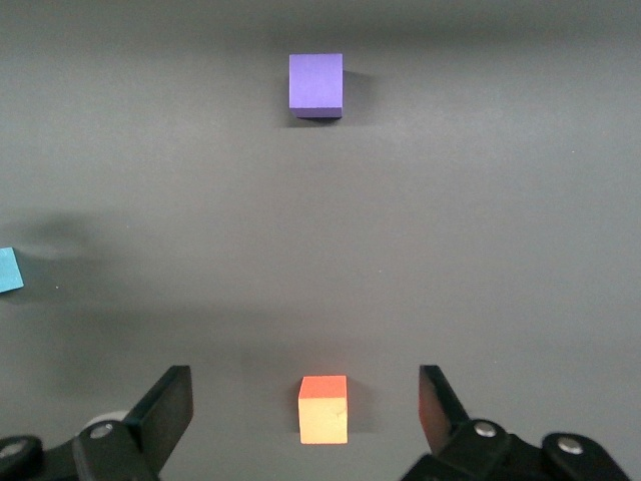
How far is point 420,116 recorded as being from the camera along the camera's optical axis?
1.640 ft

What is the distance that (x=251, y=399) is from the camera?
0.560m

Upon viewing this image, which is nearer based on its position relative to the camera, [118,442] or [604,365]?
[118,442]

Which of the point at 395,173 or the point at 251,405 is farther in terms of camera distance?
the point at 251,405

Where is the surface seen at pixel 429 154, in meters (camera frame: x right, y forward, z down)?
(0.138, 0.505, -0.114)

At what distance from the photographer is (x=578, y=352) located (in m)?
0.523

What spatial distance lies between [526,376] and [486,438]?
51.1 centimetres

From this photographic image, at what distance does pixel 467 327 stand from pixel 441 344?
4.2cm

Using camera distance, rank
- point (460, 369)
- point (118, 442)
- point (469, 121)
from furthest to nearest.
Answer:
point (460, 369) > point (469, 121) > point (118, 442)

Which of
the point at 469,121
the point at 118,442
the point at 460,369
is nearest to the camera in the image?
the point at 118,442

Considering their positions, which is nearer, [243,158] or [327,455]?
[243,158]

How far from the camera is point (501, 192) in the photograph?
50.5 cm

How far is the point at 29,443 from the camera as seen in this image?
0.328 ft

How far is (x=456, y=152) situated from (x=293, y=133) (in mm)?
213

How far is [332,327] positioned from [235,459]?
252 millimetres

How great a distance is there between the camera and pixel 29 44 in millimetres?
518

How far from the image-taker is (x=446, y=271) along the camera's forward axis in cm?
52.1

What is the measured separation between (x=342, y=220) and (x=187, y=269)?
0.226 metres

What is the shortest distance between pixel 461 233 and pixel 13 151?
62.8 centimetres

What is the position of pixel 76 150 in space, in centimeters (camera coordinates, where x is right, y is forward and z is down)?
(-34.1, 53.2, -12.6)

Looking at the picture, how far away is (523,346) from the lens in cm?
52.7

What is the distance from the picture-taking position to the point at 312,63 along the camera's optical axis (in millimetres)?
448

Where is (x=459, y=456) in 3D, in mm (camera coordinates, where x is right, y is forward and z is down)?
(33, 94, 53)
